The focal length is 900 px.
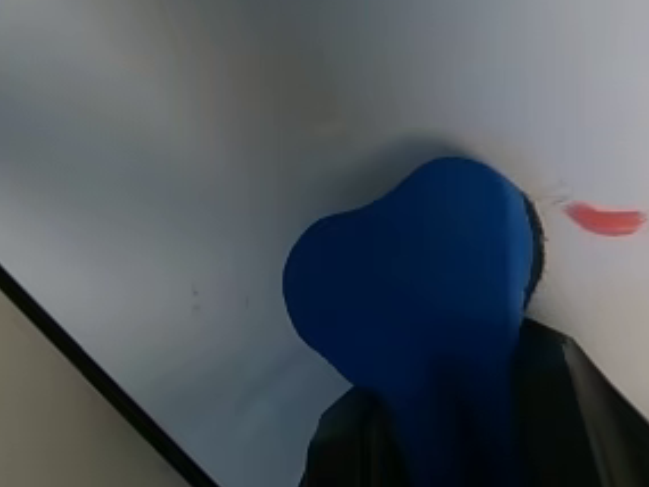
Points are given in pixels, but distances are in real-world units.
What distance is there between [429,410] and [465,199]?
0.096ft

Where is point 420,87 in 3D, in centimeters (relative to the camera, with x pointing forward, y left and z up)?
(14.8, -1.6, 2.5)

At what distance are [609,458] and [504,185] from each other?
0.04 m

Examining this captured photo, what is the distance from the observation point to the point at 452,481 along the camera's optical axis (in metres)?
0.12

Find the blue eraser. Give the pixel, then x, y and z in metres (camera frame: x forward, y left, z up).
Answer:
(401,276), at (0.123, -0.011, -0.005)

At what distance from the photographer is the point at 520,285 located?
118 mm

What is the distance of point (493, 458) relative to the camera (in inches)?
4.45

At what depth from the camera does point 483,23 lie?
140mm

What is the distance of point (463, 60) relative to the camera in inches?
5.64

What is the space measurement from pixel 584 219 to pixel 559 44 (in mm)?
28

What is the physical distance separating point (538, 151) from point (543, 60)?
0.56 inches

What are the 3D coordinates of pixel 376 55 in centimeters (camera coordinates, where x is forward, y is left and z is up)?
(15.0, -0.9, 3.1)

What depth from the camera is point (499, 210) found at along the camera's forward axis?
0.12 meters

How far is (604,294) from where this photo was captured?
0.14 m

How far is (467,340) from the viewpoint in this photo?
0.12m
